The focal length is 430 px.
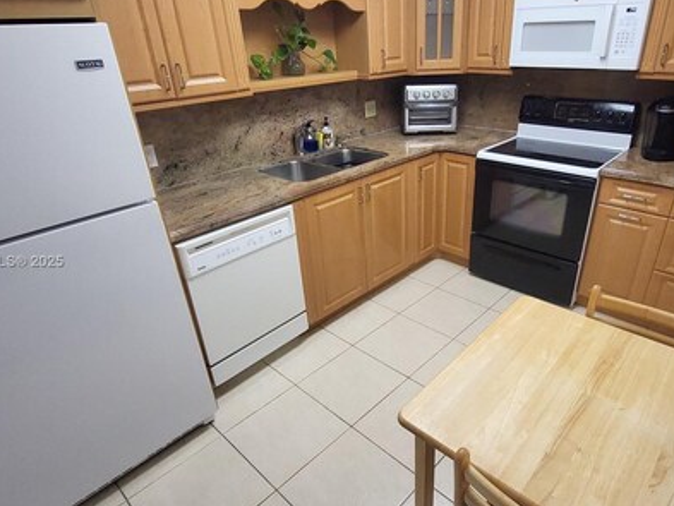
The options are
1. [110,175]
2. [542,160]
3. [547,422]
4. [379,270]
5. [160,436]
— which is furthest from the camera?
[379,270]

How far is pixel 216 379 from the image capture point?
2075mm

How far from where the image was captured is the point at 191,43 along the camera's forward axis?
1975mm

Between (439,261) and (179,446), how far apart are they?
2.05 meters

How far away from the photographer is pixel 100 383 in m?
1.59

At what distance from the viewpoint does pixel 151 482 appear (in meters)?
1.78

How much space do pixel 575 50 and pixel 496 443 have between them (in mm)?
2261

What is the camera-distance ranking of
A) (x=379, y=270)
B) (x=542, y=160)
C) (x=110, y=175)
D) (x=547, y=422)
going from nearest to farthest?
1. (x=547, y=422)
2. (x=110, y=175)
3. (x=542, y=160)
4. (x=379, y=270)

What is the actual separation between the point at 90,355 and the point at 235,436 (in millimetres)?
708

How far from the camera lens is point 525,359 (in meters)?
1.07

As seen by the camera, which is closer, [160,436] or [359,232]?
[160,436]

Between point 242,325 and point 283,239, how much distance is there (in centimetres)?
45

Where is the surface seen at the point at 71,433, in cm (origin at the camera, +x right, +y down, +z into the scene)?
(-87, 61, 157)

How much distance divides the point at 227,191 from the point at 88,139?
0.88m

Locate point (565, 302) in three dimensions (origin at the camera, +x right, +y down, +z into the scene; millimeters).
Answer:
(1369, 297, 2392)

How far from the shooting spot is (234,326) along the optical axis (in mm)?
2059

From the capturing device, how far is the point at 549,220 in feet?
7.66

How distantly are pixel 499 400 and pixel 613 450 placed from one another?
0.25 metres

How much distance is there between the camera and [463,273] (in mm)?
2959

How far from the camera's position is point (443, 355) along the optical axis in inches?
87.7

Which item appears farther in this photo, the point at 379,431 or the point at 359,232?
the point at 359,232

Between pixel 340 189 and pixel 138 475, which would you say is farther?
pixel 340 189

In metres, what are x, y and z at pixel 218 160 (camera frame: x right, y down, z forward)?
(-0.62, -0.50, 2.49)
